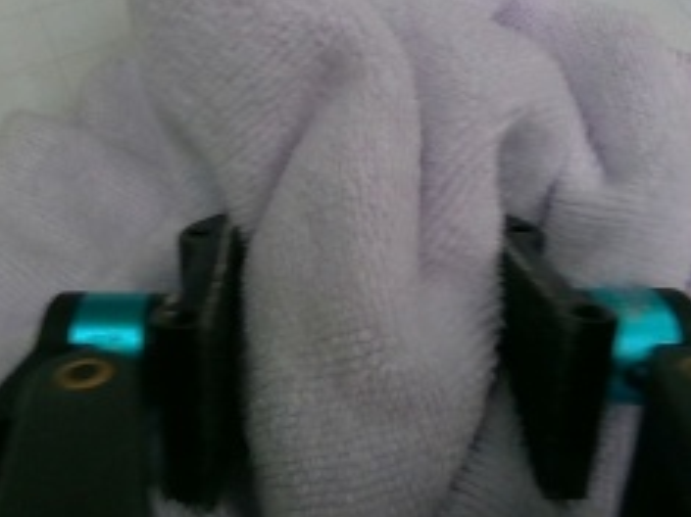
> Can you see whether the surface at (95, 60) or the surface at (116, 509) is farther from the camera?
surface at (95, 60)
> For the log: distance between the surface at (266, 374) and the surface at (95, 60)? Answer in cm.
11.8
> Is the separation between the surface at (351, 333) and the camera under 3 cm?
No.
> Depth-wise, the surface at (333, 183) or the surface at (10, 289): which comes first?
surface at (333, 183)
> For this image, determine the depth of the surface at (266, 374). Answer in cm.
8.3
> Estimate depth: the surface at (189, 118). Answer in cm.
10.1
